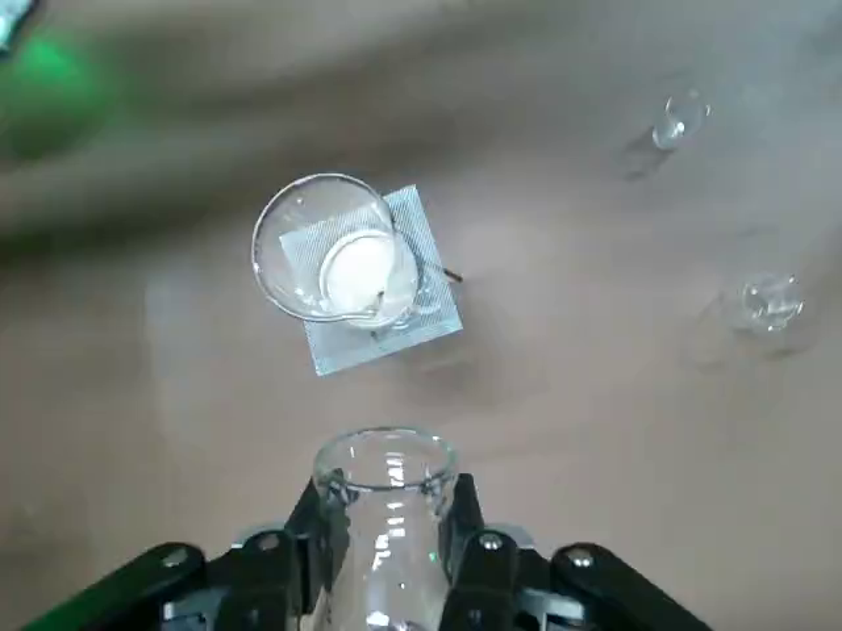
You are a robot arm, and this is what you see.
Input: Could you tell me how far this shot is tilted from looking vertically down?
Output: 9°
